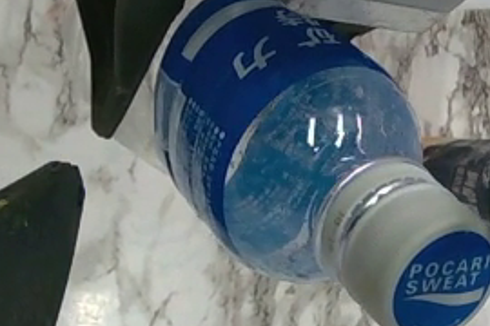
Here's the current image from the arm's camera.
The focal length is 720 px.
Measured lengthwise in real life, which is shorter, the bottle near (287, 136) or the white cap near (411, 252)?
The white cap.
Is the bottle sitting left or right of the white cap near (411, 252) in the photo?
Left.
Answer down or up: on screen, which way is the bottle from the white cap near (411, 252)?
Up.
